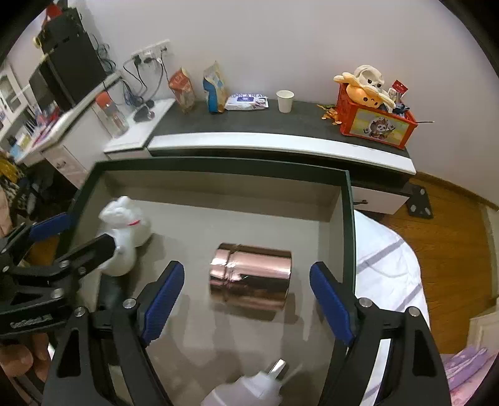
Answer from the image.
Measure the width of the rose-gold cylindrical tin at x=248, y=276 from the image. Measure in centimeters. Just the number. 5.5
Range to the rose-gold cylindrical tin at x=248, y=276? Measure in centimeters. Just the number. 12.3
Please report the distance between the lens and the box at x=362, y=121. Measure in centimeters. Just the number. 58.4
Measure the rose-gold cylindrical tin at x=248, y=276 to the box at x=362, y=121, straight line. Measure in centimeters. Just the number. 75.9
